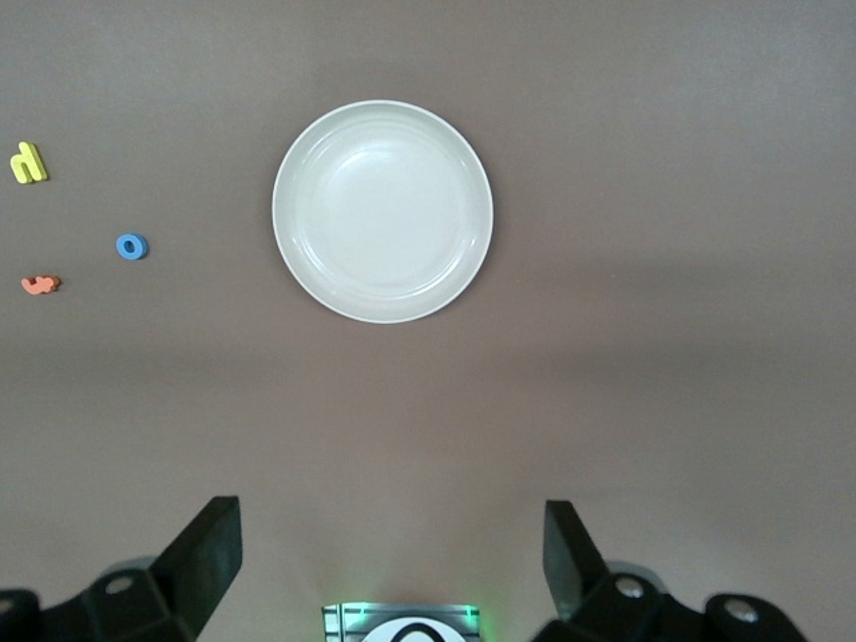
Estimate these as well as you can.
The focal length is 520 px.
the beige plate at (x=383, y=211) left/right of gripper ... left
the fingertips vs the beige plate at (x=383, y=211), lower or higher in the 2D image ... lower
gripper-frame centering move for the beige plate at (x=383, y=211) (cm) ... 3.1 to the left; 12.5 up
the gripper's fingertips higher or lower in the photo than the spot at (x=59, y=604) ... higher
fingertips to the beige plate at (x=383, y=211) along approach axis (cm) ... 33.6
